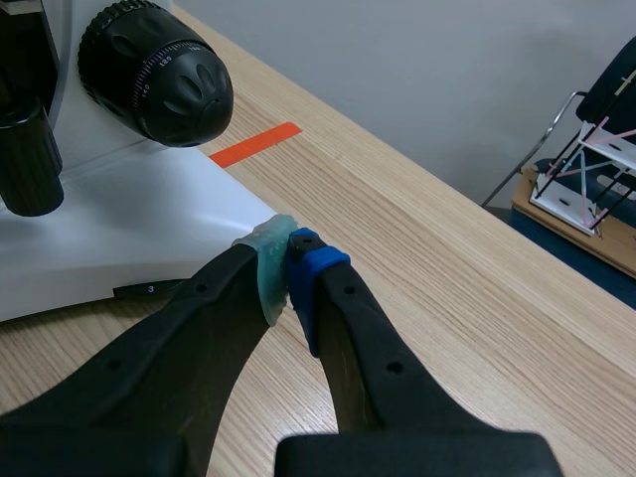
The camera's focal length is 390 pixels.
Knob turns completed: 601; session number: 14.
**Question:** Check whether pixel (x=185, y=311) lies at a greater depth than the smaller inner knob at (x=196, y=88).
**Answer:** no

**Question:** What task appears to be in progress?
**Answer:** The gripper appears to be positioned near the white device, possibly to operate its knobs, although the exact task is not certain.

**Question:** Determine the distance from pixel (x=455, y=56) to the smaller inner knob at (x=196, y=88). Answer in a sentence.
**Answer:** The distance from pixel (x=455, y=56) to the smaller inner knob at (x=196, y=88) is 1032mm.

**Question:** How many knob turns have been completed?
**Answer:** 601 knob turns

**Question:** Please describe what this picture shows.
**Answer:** A dark two-fingered gripper with pale green and blue material on its tips is held over a light wooden table, beside a white device with black knobs, while a chair holding a small structure of rods stands in the background.

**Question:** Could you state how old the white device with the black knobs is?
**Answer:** The age of the device cannot be determined from the photo.

**Question:** i need the depth for pixel (x=264, y=293)
Answer in a sentence.
**Answer:** Pixel (x=264, y=293) lies at roughly 115mm from the camera.

